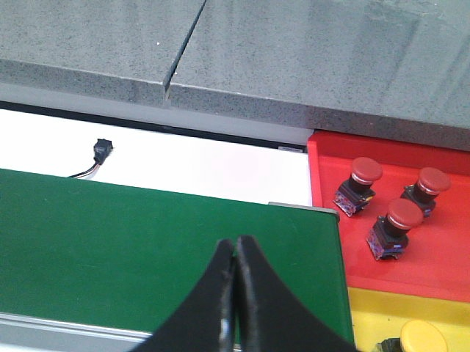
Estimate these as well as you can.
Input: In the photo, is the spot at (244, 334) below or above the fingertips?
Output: Below
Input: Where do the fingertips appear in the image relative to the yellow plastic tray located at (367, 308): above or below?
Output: Above
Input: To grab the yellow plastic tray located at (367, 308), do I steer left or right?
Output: Right
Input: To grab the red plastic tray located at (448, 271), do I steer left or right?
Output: Right
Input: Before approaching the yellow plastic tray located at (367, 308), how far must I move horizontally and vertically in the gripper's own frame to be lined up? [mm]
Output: Right by 138 mm, down by 203 mm
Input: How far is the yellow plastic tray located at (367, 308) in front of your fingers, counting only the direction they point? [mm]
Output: 212 mm
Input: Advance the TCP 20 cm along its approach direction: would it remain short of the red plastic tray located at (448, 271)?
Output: Yes
